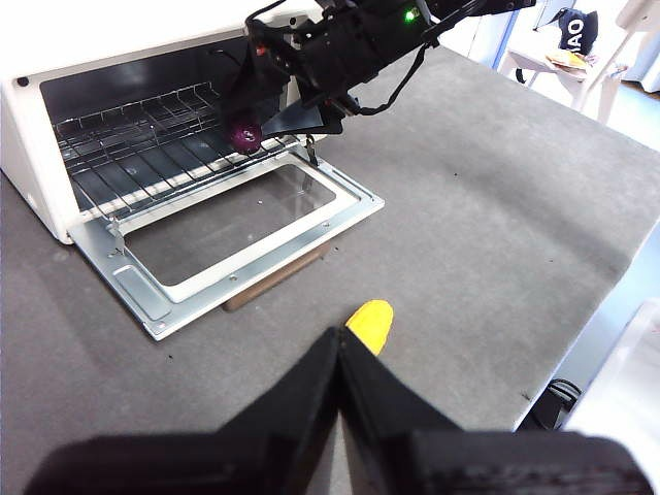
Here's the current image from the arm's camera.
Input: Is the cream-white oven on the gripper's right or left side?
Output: Left.
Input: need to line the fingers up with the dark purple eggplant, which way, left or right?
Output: Left.
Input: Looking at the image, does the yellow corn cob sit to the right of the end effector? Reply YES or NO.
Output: YES.
